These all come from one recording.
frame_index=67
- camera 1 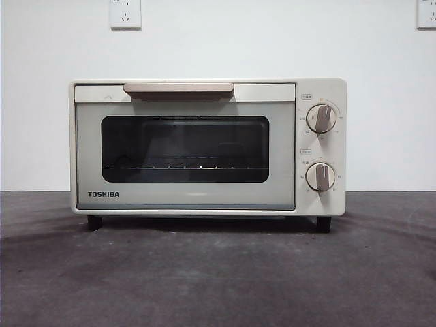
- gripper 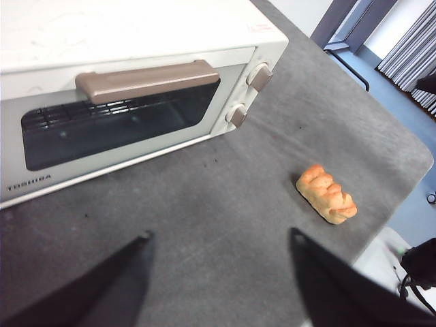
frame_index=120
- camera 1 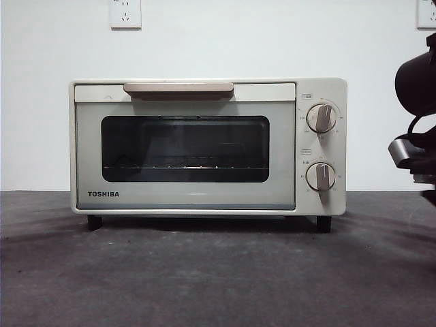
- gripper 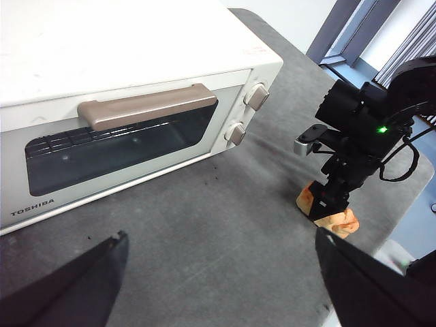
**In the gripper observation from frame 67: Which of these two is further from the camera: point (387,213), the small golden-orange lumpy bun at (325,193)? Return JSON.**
{"value": "point (387,213)"}

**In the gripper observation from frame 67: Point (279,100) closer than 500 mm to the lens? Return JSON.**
{"value": false}

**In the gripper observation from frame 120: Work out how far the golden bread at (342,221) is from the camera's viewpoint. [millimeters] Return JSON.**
{"value_mm": 502}

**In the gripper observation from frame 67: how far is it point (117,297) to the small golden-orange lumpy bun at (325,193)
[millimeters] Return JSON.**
{"value_mm": 472}

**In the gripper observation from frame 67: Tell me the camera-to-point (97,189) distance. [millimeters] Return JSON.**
{"value_mm": 402}

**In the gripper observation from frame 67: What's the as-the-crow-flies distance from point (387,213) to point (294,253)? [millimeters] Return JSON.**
{"value_mm": 586}

